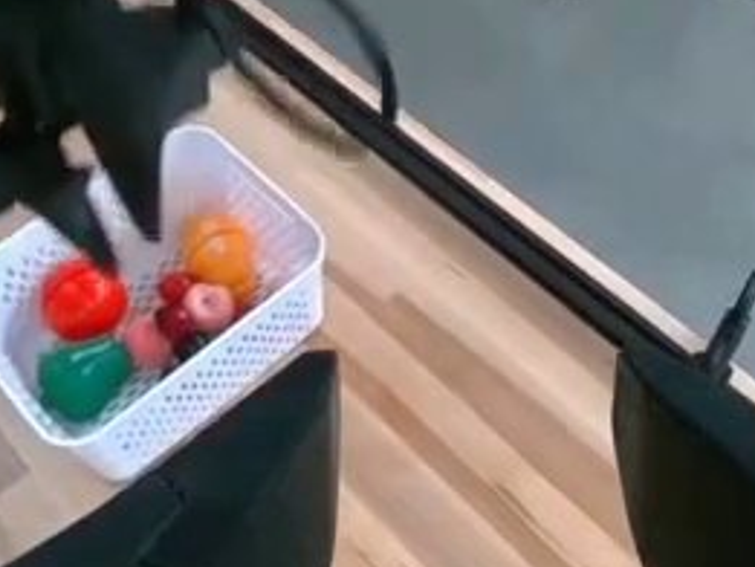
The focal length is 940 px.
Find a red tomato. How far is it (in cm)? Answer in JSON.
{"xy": [82, 293], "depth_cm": 59.3}
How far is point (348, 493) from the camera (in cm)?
56.2
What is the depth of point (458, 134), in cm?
186.8
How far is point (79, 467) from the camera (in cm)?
57.6
